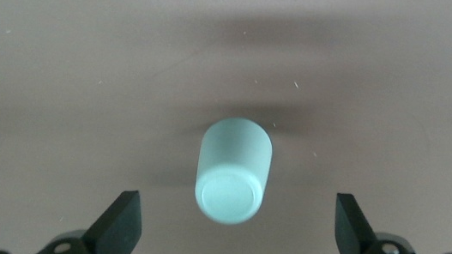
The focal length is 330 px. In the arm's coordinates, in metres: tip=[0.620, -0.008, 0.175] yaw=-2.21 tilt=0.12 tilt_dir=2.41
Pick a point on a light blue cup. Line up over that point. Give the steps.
Light blue cup: pixel (236, 147)
Spot straight below the gripper: (253, 99)
Gap right in the image ≈ -0.014 m
Gap up in the image ≈ -0.030 m
Image right, in the arm's axes = (cos(yaw), sin(yaw)) = (cos(-2.21), sin(-2.21)) = (-0.597, -0.803)
Image up, in the arm's axes = (-sin(yaw), cos(yaw)) = (0.803, -0.597)
Move = gap right × image right + gap up × image up = -0.014 × (-0.597, -0.803) + (-0.030) × (0.803, -0.597) = (-0.016, 0.029) m
New position = tip + move = (0.620, -0.008) + (-0.016, 0.029) = (0.604, 0.021) m
Length of the move = √((-0.016)² + 0.029²) = 0.033 m
Lined up already (within 0.02 m)? 0.033 ≥ 0.02, so no
